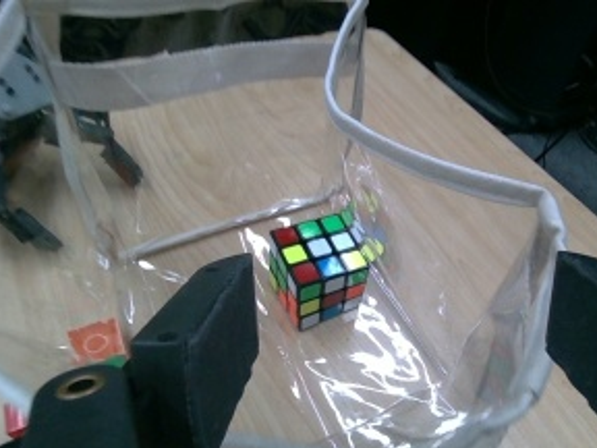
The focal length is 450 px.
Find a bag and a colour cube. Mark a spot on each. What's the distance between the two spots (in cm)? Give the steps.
Bag: at (390, 390), depth ≈ 32.2 cm
Colour cube: at (320, 262), depth ≈ 31.3 cm
Offset in the image plane ≈ 10.5 cm
Depth offset = 32.2 - 31.3 = 0.9 cm
Total distance = sqrt(offset in the image plane^2 + depth offset^2) = sqrt(10.5^2 + 0.9^2) = 10.5 cm
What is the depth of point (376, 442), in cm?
29.7
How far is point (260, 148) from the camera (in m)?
0.469
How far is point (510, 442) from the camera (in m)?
0.311
